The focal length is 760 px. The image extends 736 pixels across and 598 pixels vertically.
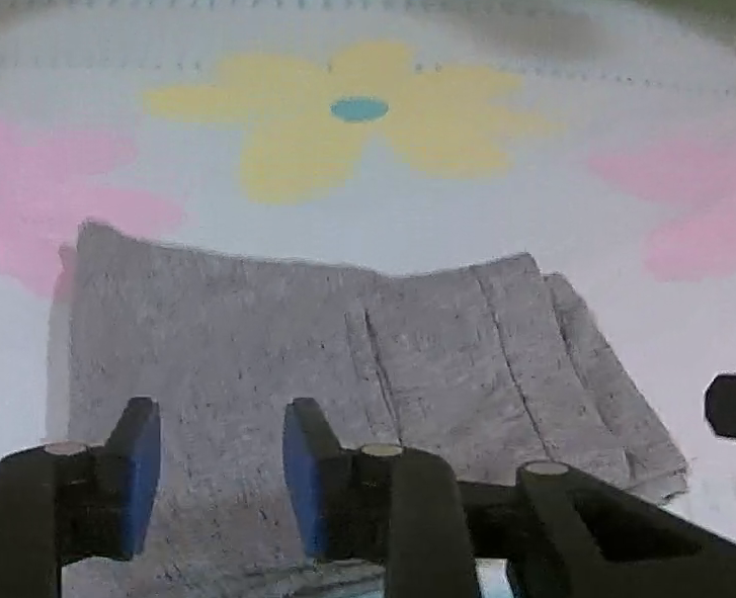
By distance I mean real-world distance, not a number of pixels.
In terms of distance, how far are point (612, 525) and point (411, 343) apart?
35.9cm

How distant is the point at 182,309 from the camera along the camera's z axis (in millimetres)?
442

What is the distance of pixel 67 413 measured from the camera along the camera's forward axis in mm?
378

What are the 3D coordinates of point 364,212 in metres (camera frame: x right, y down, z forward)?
(-0.002, -0.061, 0.540)

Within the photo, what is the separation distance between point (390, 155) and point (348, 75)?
0.438ft

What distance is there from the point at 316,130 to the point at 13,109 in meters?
0.268

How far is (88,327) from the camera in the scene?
420 mm

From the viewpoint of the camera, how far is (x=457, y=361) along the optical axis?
0.440 metres

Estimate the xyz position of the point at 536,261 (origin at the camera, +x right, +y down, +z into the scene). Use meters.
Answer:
(0.117, -0.025, 0.513)

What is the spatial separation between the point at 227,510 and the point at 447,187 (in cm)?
32.2

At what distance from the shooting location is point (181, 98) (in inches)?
24.73

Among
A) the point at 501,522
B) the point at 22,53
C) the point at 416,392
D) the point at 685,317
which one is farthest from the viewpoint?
the point at 22,53

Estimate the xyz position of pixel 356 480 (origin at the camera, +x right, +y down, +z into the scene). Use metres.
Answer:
(-0.001, 0.026, 0.108)

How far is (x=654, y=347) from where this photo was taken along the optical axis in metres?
0.469

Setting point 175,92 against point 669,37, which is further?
point 669,37

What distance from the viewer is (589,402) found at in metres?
0.426

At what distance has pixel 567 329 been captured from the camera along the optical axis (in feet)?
1.548

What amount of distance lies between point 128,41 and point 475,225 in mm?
407

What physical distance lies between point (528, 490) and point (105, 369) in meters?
0.347

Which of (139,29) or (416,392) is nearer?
(416,392)

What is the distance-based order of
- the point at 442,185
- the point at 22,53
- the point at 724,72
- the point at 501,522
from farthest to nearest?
the point at 724,72 → the point at 22,53 → the point at 442,185 → the point at 501,522

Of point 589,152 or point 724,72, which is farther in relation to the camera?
point 724,72

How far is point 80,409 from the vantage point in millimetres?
373
